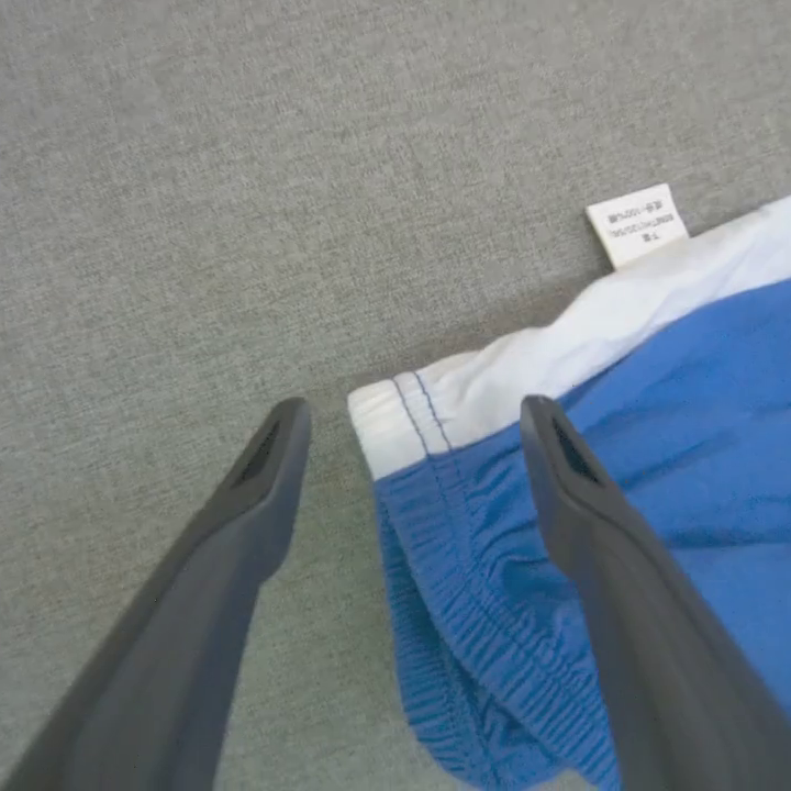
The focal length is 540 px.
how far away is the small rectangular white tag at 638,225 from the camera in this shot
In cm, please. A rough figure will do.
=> It's roughly 15 cm from the lens.
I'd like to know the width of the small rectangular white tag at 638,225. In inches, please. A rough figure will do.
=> Around 1 in, I'd say.
